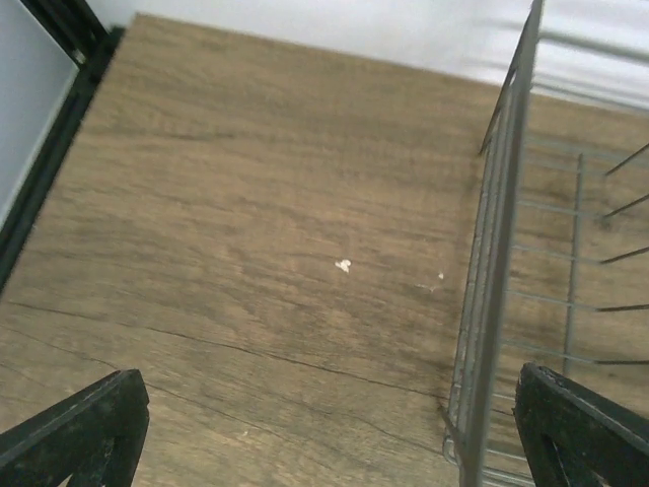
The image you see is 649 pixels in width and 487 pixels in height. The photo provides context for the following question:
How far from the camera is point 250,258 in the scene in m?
0.262

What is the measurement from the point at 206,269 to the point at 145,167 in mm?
89

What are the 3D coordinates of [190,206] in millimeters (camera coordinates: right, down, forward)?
(-95, -28, 272)

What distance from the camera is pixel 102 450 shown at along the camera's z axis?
8.0 centimetres

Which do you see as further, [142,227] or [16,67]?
[16,67]

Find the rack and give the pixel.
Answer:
[493,244]

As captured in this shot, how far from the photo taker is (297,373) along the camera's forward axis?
0.242 meters

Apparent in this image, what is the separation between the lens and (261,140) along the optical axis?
28.5cm

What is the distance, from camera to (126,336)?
0.817 ft

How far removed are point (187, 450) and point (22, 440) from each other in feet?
0.644

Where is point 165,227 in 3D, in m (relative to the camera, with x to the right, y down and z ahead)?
(-0.110, -0.013, 0.268)

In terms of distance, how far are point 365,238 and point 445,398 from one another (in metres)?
0.110

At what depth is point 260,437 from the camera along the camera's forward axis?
0.233 metres

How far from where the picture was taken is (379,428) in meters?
0.233

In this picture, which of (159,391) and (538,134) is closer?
(159,391)

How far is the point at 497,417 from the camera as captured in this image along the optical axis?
0.769 ft

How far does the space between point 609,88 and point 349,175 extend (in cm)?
19.3

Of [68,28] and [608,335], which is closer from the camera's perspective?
[608,335]
